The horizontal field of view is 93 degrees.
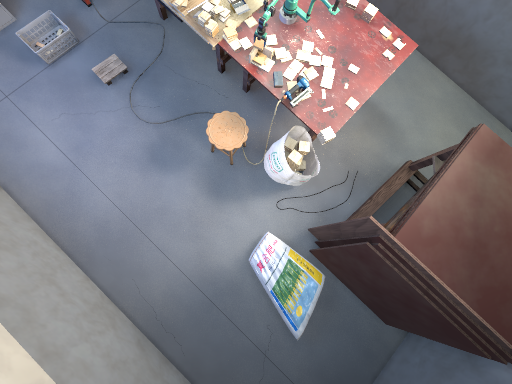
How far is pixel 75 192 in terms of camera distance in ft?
7.43

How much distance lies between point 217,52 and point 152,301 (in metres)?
2.40

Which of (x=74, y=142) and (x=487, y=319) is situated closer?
(x=487, y=319)

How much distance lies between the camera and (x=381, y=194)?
2447 millimetres

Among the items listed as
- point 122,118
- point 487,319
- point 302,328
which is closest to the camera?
point 487,319

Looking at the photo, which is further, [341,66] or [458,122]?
[458,122]

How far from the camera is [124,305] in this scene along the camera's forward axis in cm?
213.7

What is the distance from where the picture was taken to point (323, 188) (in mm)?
2479

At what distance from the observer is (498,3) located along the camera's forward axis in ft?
6.98

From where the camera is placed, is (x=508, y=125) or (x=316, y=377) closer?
(x=316, y=377)

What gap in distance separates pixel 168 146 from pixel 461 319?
2615mm

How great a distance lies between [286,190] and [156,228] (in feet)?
4.29

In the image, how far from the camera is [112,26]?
2587 mm

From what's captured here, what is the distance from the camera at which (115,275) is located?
7.127ft

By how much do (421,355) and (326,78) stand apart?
2427 millimetres

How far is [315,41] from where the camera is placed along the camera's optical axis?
1929 mm

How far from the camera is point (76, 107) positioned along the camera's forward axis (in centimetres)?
240.3

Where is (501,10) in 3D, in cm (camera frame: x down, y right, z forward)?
(-161.6, 218.6, 214.5)

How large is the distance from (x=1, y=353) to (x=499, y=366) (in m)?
2.87

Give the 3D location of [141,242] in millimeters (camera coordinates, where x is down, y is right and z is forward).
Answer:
(469, -1064, 2239)

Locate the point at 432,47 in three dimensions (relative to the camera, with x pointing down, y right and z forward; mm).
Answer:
(-1641, 2004, 2735)

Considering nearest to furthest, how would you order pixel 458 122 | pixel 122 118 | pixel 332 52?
pixel 332 52, pixel 122 118, pixel 458 122

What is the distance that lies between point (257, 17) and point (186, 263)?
2.18 m
